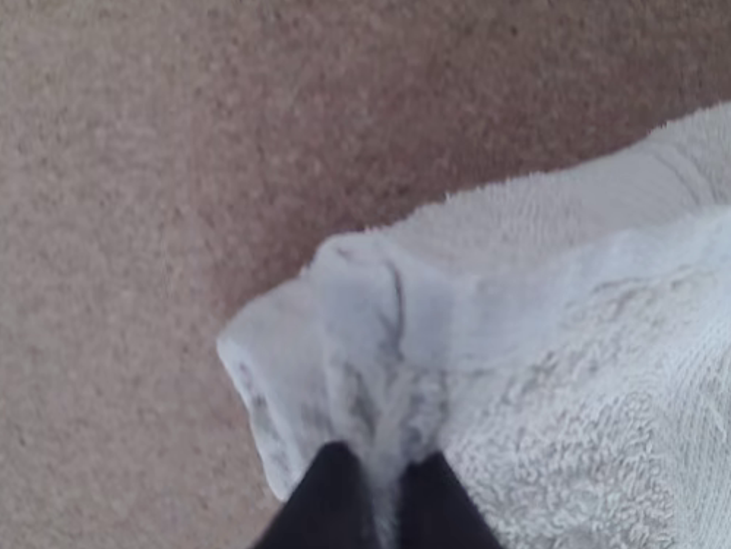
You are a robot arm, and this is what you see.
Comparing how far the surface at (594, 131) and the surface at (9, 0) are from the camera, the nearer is the surface at (9, 0).
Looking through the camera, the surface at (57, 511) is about six inches away.
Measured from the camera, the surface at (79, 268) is six inches away.
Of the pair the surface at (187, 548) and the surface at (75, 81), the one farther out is the surface at (187, 548).
